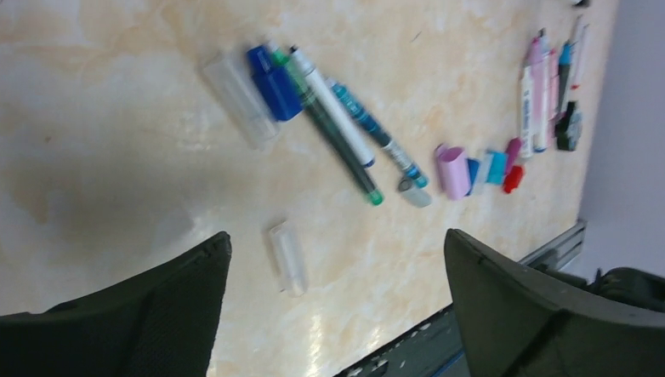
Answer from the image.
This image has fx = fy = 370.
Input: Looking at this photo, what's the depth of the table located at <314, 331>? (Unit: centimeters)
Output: 22.8 cm
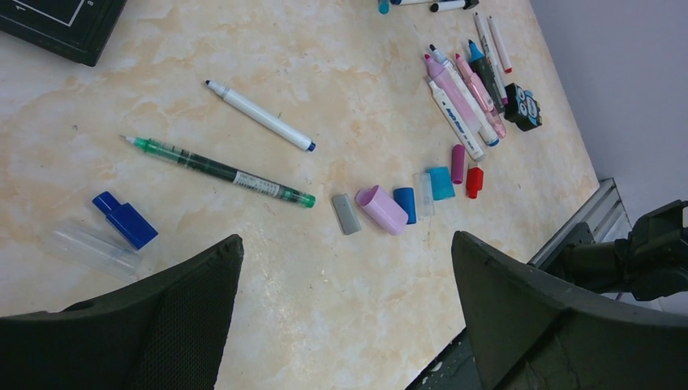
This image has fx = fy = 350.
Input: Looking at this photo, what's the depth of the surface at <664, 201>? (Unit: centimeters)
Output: 62.6 cm
